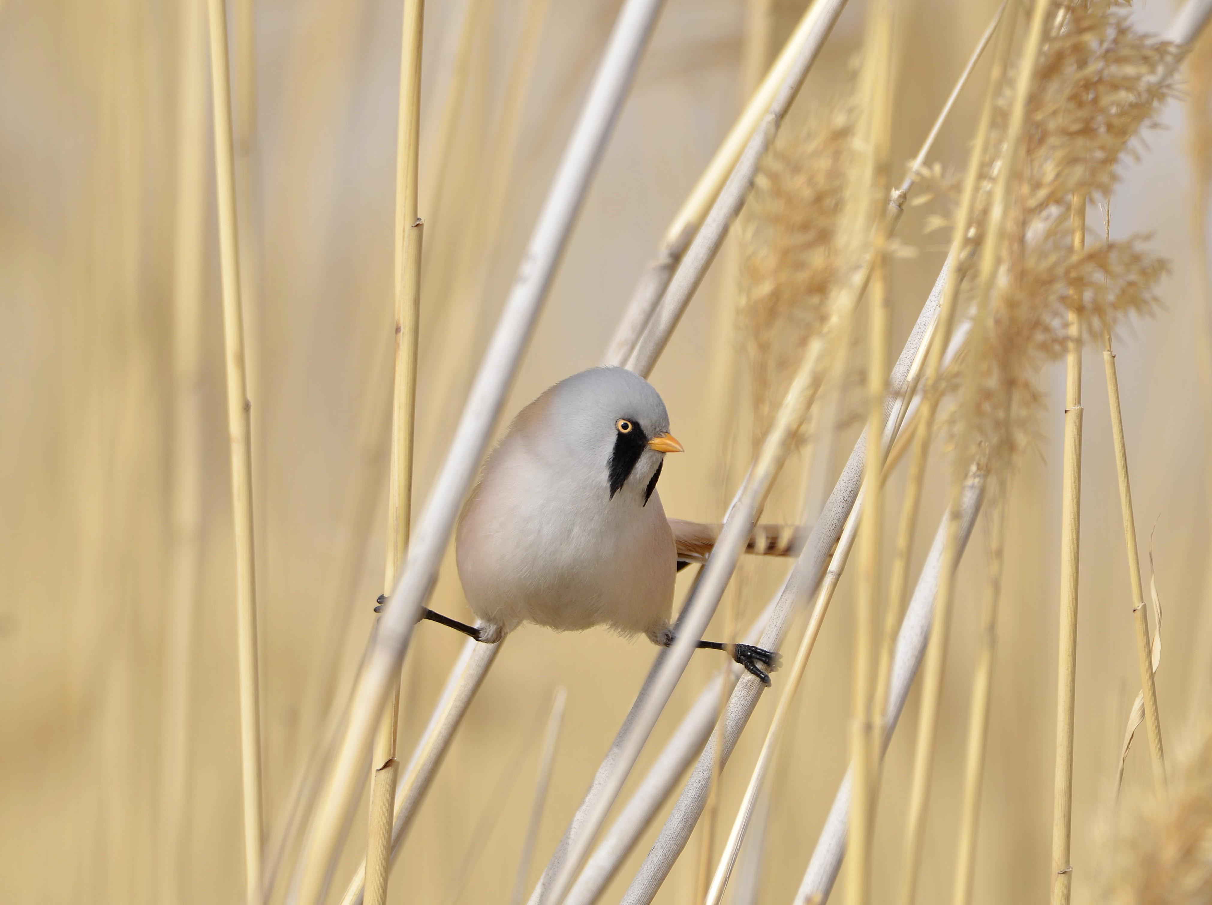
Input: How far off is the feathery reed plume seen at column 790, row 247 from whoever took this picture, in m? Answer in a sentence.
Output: The camera is separated from the feathery reed plume seen at column 790, row 247 by 0.380 meters.
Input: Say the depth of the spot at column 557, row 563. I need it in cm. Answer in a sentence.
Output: The spot at column 557, row 563 sits 50.6 centimeters from the camera.
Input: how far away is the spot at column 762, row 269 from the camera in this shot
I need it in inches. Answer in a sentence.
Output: From the lens, the spot at column 762, row 269 is about 15.0 inches away.
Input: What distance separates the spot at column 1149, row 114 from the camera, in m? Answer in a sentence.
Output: In camera coordinates, the spot at column 1149, row 114 has a depth of 0.374 meters.
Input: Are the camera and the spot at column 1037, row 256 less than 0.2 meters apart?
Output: No.
